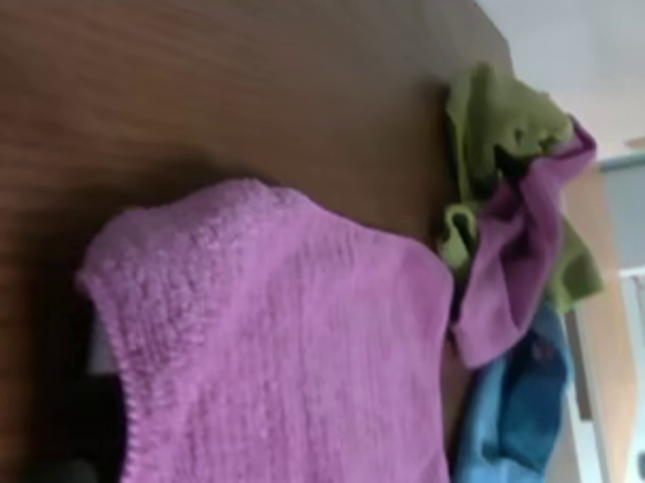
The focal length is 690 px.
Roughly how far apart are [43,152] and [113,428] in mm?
75

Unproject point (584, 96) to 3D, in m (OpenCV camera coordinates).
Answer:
(0.526, -0.291, 1.335)

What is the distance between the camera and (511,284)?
0.513m

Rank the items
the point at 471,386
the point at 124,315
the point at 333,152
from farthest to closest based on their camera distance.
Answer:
the point at 471,386 > the point at 333,152 > the point at 124,315

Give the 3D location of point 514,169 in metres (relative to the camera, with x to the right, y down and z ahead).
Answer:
(0.168, -0.063, 0.588)

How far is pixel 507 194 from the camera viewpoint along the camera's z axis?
0.561m

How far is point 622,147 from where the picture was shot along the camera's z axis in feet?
6.864

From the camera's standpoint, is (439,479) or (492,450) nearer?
(439,479)

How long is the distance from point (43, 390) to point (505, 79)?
49.5cm

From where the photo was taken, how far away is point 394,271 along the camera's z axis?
38.8 cm

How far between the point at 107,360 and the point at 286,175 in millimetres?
144

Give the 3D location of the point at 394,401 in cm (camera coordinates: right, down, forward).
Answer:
(3.9, 8.4, 36.3)

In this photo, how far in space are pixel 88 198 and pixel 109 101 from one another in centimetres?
3.3

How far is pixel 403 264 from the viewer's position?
0.390 metres

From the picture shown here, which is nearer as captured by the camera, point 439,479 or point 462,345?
point 439,479

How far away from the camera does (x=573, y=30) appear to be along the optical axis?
94.2cm

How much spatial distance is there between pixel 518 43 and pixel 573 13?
0.102 metres

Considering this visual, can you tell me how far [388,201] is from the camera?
1.366ft

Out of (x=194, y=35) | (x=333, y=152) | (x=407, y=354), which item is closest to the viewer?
(x=194, y=35)

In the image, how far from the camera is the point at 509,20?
0.873m

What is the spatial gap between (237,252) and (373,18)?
0.287 m

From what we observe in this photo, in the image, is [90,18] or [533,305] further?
[533,305]

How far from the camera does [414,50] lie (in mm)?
517
